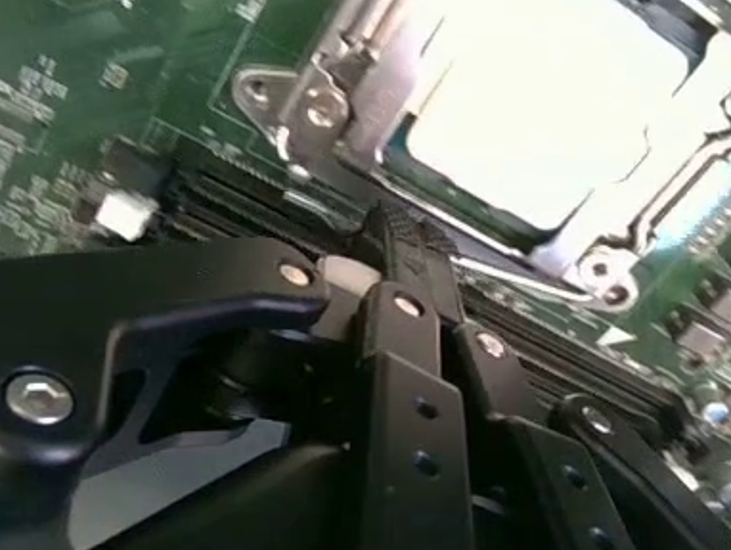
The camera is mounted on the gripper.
Of the surface at (x=111, y=196) and the surface at (x=636, y=466), the camera is farther from the surface at (x=111, y=196).
The range from the camera to the cpu cover at (x=370, y=52) is 14.1 cm.
From the viewpoint of this photo, the surface at (x=693, y=529) is 10.1 cm away.
The surface at (x=414, y=167) is at a depth of 15.4 cm.
Comparing the surface at (x=119, y=140) and the surface at (x=366, y=464), the smaller distance from the camera belongs to the surface at (x=366, y=464).
Measured in 3D, the distance from the cpu cover at (x=370, y=52) to the surface at (x=119, y=140) is 5.3 cm.
From the surface at (x=366, y=464) to the surface at (x=509, y=213) it is 9.3 cm.
The distance between the lens and the surface at (x=509, y=213) is 16.0 cm.
